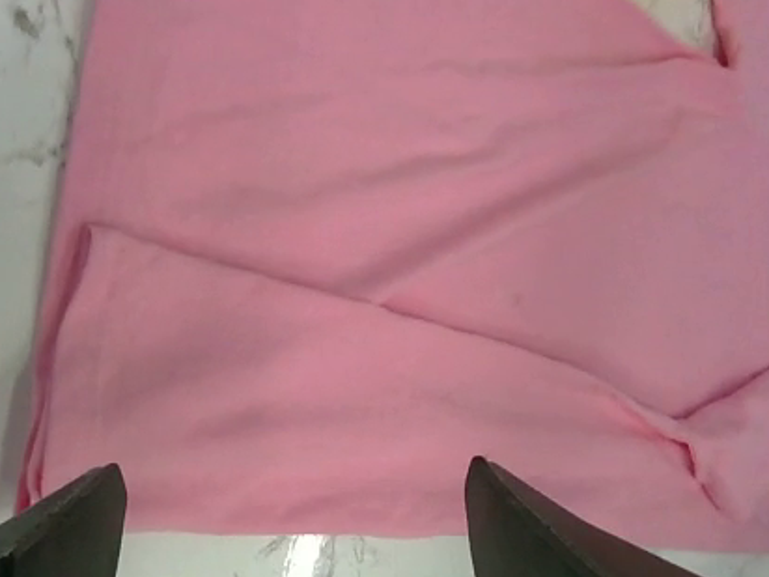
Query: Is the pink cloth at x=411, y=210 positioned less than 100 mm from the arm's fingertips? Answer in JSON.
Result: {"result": false}
